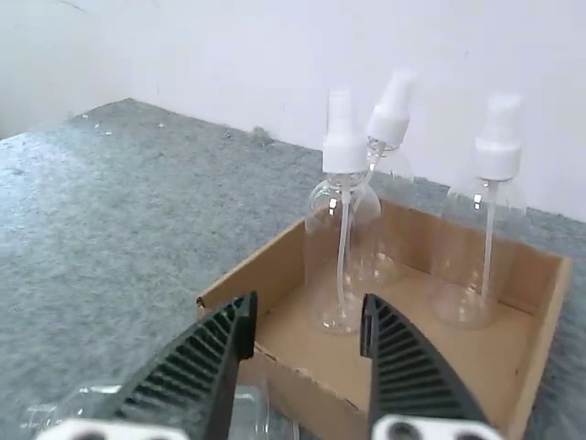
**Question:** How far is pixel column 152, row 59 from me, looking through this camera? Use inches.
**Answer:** About 26.4 inches.

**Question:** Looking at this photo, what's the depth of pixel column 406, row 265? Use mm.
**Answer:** About 366 millimetres.

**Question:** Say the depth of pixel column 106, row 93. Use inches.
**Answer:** About 30.6 inches.

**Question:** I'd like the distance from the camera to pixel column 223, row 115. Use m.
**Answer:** About 0.646 metres.

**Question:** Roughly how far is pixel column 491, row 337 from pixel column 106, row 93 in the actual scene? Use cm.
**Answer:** About 76.5 centimetres.

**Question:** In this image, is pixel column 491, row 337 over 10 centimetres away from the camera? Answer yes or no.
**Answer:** Yes.

